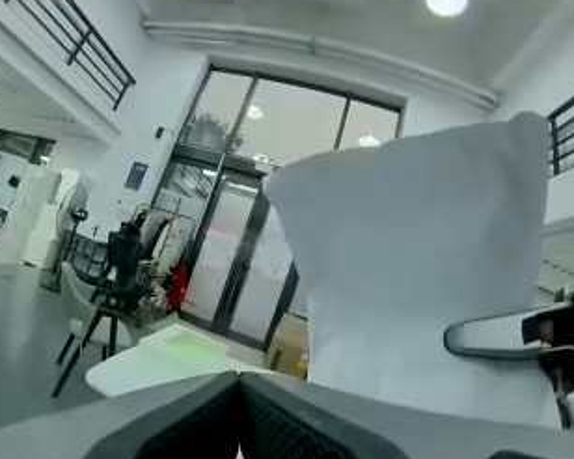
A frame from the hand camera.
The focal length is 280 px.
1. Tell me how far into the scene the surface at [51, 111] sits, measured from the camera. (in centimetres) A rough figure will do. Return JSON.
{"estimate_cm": 321}
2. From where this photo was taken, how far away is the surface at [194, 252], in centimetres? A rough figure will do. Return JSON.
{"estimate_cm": 412}
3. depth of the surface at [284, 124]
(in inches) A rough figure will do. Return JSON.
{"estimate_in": 181}
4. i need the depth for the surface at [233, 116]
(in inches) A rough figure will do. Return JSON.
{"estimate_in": 182}
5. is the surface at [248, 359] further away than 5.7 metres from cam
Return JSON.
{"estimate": false}
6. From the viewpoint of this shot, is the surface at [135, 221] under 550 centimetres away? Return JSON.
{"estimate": true}
